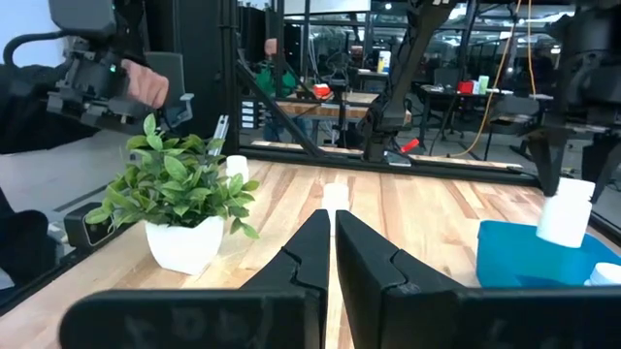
- how far between the spot at column 470, row 84 and the spot at column 520, row 212
1) 93.4 centimetres 2) 48.9 centimetres 3) 178.4 centimetres 4) 340.7 centimetres
- 4) 340.7 centimetres
- How much extra depth does the spot at column 520, row 212 have over the spot at column 554, row 282?
1) 10.4 centimetres 2) 14.6 centimetres 3) 20.4 centimetres 4) 28.6 centimetres
- 3) 20.4 centimetres
- Please verify whether the lens is less than 100 centimetres from the spot at column 414, row 167.
1) No 2) Yes
- 2) Yes
- Is the spot at column 414, row 28 further back in the scene than the spot at column 197, row 45?
1) Yes 2) No
- 2) No
- dist the spot at column 384, row 142 to the spot at column 554, row 282?
1) 13.1 centimetres 2) 80.6 centimetres 3) 44.0 centimetres 4) 24.0 centimetres
- 3) 44.0 centimetres
- The spot at column 384, row 142 and the spot at column 470, row 84: which of them is farther from the lens?
1) the spot at column 384, row 142 2) the spot at column 470, row 84
- 2) the spot at column 470, row 84
- What's the length of the vector from the spot at column 414, row 167 to the spot at column 197, row 45?
1) 317.9 centimetres 2) 193.5 centimetres 3) 522.3 centimetres
- 1) 317.9 centimetres
